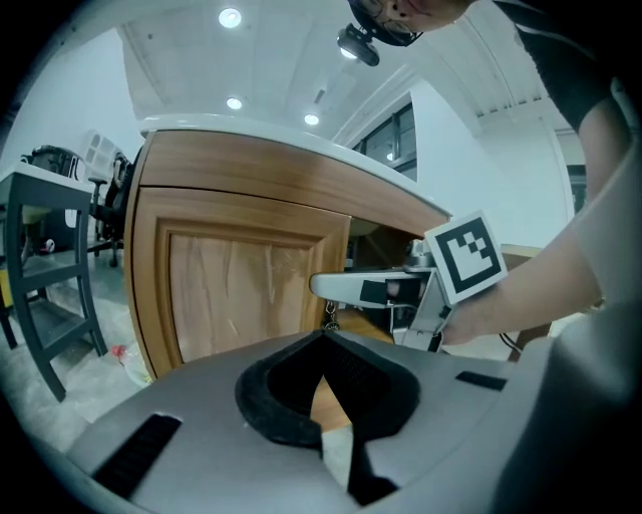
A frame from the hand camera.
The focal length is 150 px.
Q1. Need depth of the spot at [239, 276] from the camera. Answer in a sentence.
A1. It's roughly 0.16 m from the lens.

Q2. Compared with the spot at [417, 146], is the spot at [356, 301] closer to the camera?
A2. yes

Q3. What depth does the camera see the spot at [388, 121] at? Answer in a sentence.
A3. The spot at [388, 121] sits about 3.32 m away.

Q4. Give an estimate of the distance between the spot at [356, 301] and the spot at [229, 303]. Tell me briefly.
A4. Close to 0.15 m.

